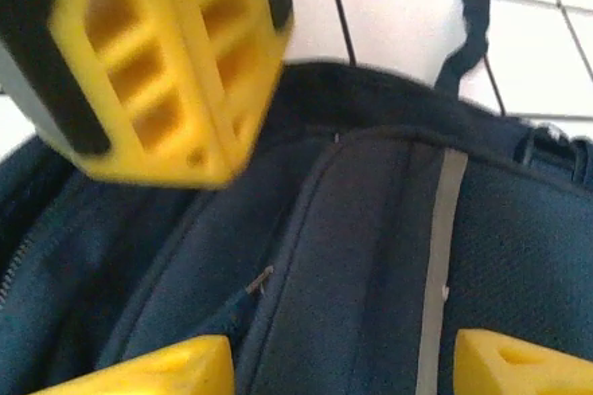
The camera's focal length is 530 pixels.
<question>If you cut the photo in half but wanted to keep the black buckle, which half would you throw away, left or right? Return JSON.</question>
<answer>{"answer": "left"}</answer>
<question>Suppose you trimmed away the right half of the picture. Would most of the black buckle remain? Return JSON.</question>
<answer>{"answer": "no"}</answer>
